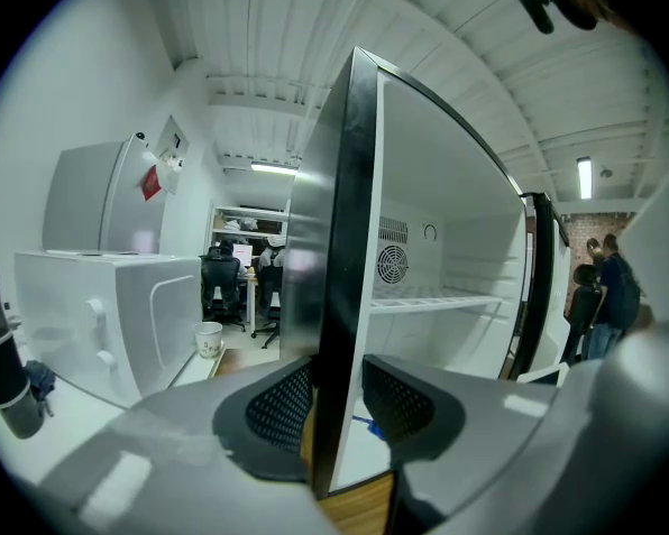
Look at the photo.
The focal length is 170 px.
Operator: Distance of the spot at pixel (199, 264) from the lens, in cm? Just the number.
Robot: 38.3
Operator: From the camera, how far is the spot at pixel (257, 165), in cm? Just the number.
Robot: 242.6
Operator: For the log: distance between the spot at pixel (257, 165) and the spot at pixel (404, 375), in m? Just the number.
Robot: 3.210
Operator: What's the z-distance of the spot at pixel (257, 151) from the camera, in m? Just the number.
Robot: 2.626
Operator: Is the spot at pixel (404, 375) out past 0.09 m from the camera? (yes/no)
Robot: No.
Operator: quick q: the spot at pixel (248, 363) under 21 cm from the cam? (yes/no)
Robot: No.
